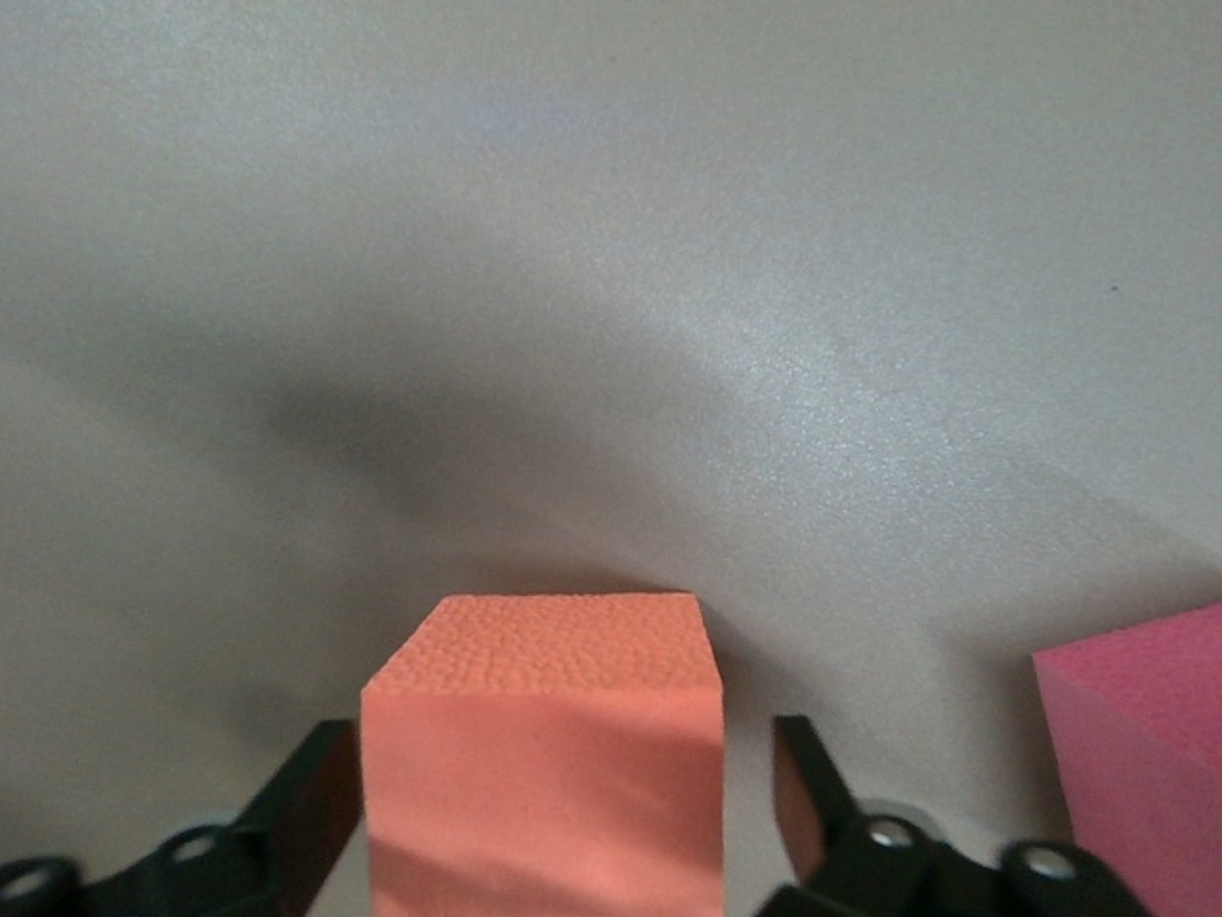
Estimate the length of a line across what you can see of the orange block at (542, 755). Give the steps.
Actual span ≈ 5.5 cm
Edge pixels: (363, 755), (722, 755)
Span in the image = 722 − 363 = 359 px
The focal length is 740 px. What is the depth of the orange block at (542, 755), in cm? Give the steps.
Distance from the camera = focal length × actual span / span in the image = 740 × 5.5 / 359 = 11.3 cm
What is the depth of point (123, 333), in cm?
16.6
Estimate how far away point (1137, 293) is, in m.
0.163
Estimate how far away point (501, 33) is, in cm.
15.9
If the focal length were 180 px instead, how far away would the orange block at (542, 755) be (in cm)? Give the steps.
Distance from the camera = focal length × actual span / span in the image = 180 × 5.5 / 359 = 2.8 cm
